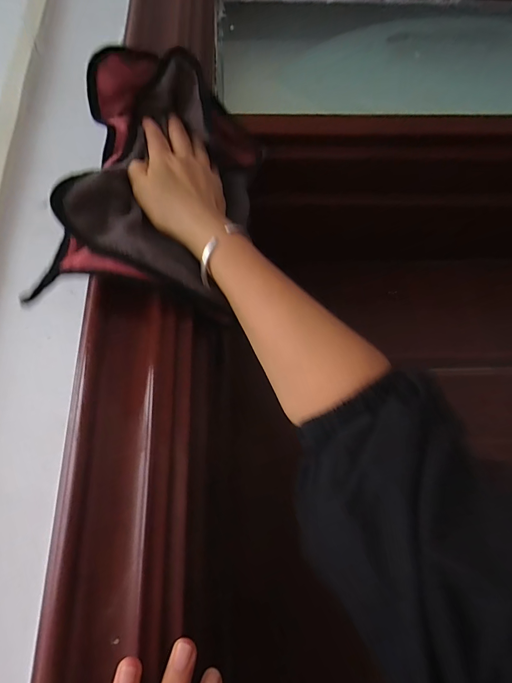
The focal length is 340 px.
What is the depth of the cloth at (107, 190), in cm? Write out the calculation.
Edge pixels: (183, 47), (183, 295)
Physical size ≈ 21.9 cm
Apparent size = 295 − 47 = 248 px
Distance = focal length × physical size / apparent size = 340 × 21.9 / 248 = 30.0 cm
